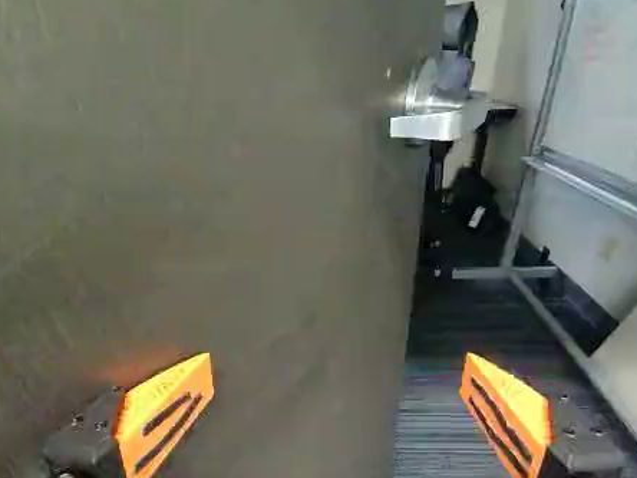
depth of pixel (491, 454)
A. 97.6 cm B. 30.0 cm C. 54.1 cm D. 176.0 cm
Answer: A.
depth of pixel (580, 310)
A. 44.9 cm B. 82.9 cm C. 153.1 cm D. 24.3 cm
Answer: C.
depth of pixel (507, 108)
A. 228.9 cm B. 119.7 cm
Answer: A.
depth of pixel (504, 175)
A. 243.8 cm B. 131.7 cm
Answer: A.
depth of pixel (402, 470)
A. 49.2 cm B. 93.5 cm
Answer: B.
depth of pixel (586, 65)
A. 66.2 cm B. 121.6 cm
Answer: B.
